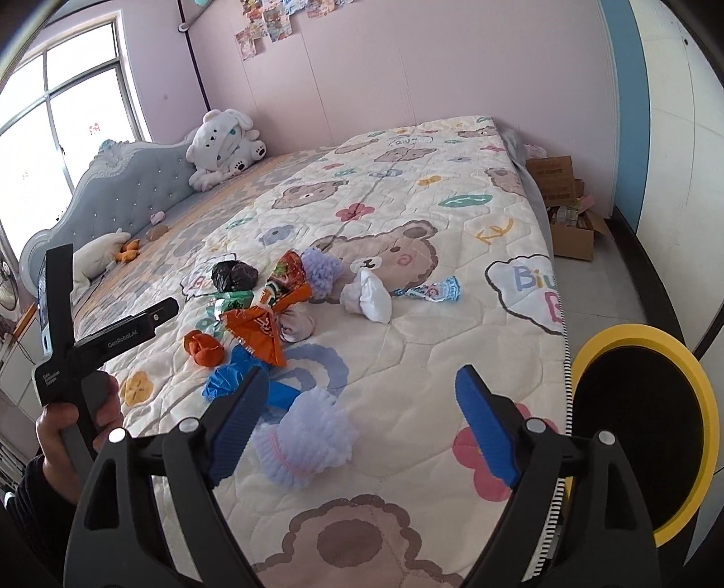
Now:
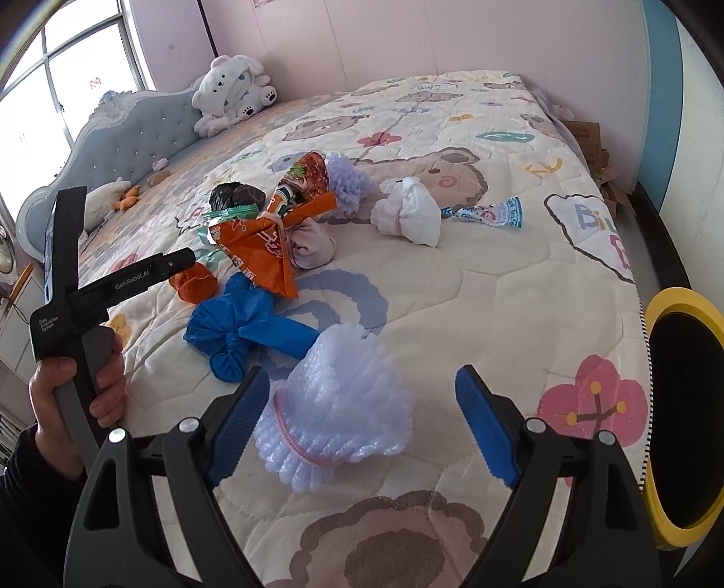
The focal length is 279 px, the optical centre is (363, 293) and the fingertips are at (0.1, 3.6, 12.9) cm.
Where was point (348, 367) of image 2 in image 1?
[313, 415]
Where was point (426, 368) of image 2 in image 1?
[371, 415]
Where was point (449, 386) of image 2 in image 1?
[386, 426]
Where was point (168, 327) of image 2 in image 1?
[187, 385]
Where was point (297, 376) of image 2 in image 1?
[285, 421]
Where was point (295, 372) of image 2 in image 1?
[283, 419]
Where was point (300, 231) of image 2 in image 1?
[285, 316]
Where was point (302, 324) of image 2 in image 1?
[289, 387]
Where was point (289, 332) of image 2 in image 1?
[280, 392]
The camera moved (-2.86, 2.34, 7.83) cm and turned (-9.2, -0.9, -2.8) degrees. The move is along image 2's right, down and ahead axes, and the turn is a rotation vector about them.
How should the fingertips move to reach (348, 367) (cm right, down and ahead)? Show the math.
In image 1: (313, 415)
Lens distortion: too large to triangulate
Estimated depth ≈ 10.2 cm
Right of the camera = (x - centre x) × depth / focal length = (348 - 363) × 10.2 / 279 = -0.5 cm
Down from the camera = (y - centre y) × depth / focal length = (367 - 293) × 10.2 / 279 = 2.7 cm
Offset = (right, down, depth) - fingertips = (-0.5, 2.7, 10.2) - (0.1, 3.6, 12.9) = (-0.6, -0.9, -2.7) cm
Between the fingers? maybe
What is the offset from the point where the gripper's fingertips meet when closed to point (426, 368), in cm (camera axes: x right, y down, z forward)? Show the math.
In image 1: (371, 415)
Lens distortion: small
Without the rotation = (371, 415) rotated by (9.2, 0.9, 2.8) degrees = (370, 365)
Parallax in x = 370 - 426 = -56 px
Pixels from centre = 370 - 363 = 7 px
Depth = (focal length × move right - pixels from centre × move ahead) / parallax = (279 × (-2.86) - 7 × 7.83) / (-56) = (-797.94 - 54.81) / (-56) = -852.75 / (-56) = 15.2 cm
Right of the camera ≈ 3.6 cm
Down from the camera ≈ 4.3 cm
Offset = (right, down, depth) - fingertips = (3.6, 4.3, 15.2) - (0.1, 3.6, 12.9) = (3.5, 0.7, 2.3) cm
Between the fingers? no
